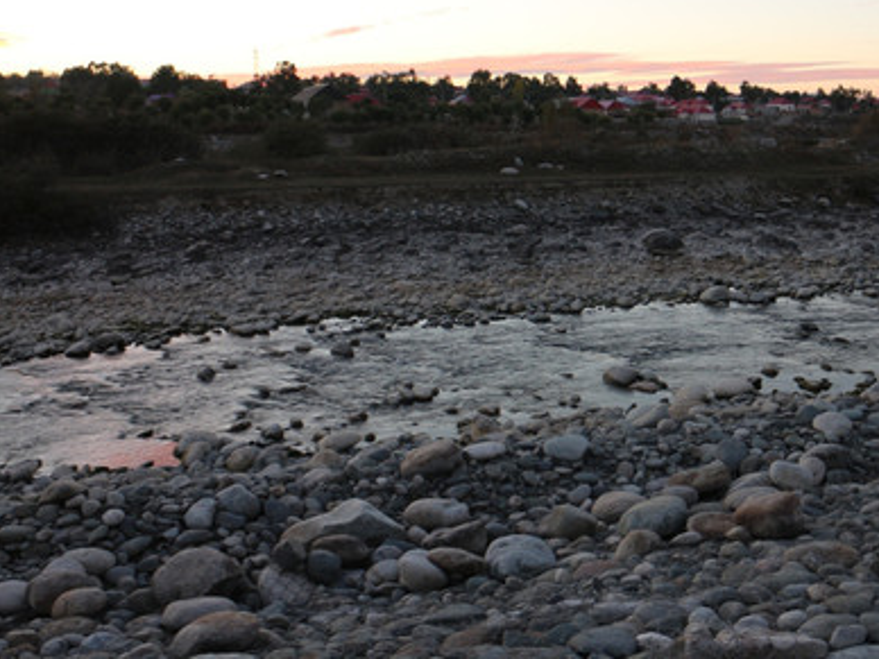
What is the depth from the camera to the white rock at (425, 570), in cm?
502.0
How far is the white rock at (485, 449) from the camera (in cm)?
682.8
